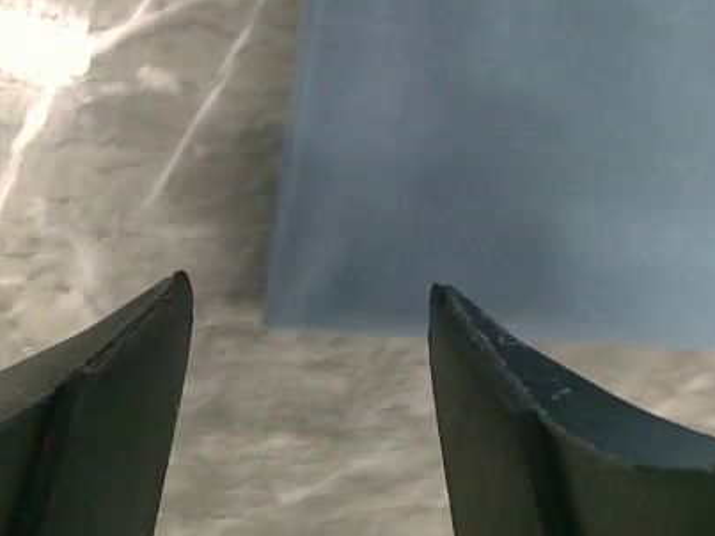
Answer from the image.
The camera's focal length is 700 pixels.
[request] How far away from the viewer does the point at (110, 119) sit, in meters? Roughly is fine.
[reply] I'd say 0.15 m.
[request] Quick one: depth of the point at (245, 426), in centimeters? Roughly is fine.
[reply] Around 20 cm.
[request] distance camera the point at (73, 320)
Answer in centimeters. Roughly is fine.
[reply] 17 cm, roughly.
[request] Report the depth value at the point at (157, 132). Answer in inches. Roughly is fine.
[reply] 6 in, roughly.
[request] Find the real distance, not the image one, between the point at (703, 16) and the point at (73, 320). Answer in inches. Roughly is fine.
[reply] About 7 in apart.
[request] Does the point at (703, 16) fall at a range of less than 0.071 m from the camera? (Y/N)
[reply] N
